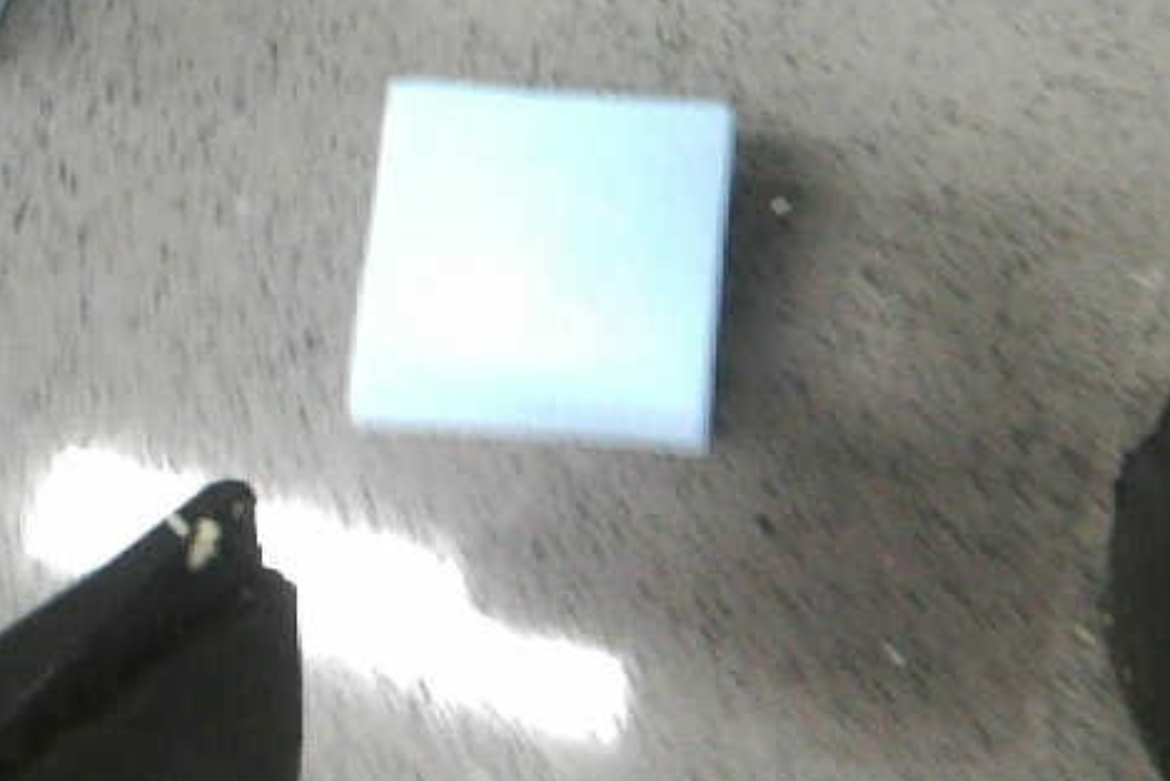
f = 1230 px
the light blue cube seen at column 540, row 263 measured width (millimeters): 57
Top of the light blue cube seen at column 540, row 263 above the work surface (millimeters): 63
